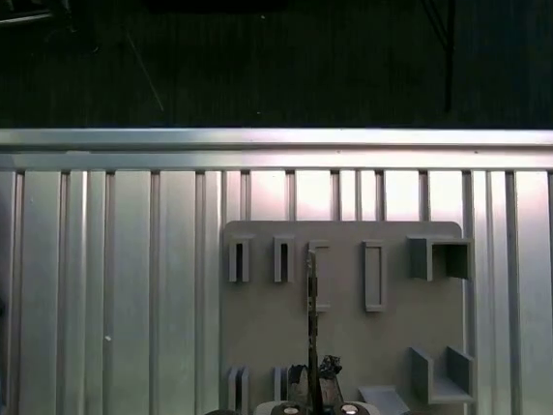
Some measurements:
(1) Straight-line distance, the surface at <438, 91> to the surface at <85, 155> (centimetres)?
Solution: 110.7 centimetres
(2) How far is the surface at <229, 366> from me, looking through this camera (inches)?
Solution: 12.7 inches
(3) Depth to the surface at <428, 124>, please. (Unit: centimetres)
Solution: 115.9 centimetres
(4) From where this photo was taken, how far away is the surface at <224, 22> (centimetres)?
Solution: 119.2 centimetres
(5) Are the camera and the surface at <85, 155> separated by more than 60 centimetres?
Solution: no
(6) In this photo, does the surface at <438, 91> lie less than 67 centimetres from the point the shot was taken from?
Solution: no
